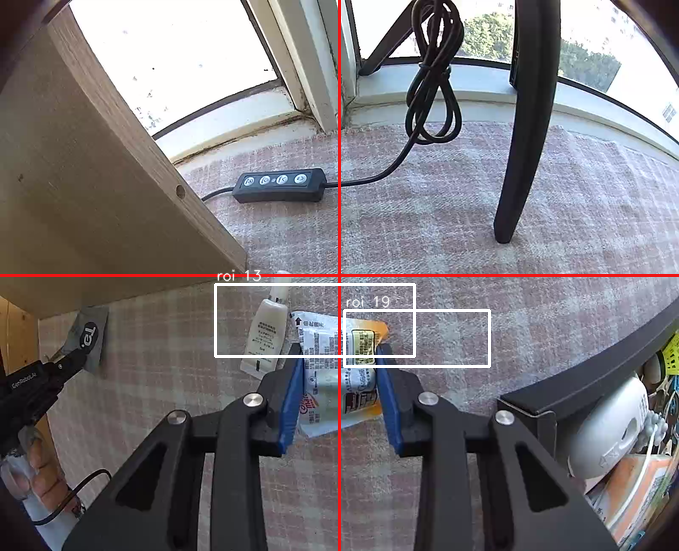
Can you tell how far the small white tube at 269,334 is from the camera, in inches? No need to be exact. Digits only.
6
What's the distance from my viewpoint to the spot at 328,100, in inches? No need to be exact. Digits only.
6
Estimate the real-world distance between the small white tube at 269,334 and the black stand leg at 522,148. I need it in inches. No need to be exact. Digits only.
7
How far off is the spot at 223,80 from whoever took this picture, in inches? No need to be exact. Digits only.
7
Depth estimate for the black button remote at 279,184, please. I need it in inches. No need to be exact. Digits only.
6
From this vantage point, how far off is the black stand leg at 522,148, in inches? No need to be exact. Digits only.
4
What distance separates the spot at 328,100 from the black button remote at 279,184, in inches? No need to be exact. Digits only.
3
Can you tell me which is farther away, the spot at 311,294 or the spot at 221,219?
spot at 221,219
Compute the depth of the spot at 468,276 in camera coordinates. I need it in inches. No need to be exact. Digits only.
6
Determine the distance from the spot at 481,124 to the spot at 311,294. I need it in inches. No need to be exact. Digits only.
8
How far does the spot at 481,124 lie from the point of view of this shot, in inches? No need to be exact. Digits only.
6
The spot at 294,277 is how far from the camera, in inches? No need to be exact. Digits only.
6
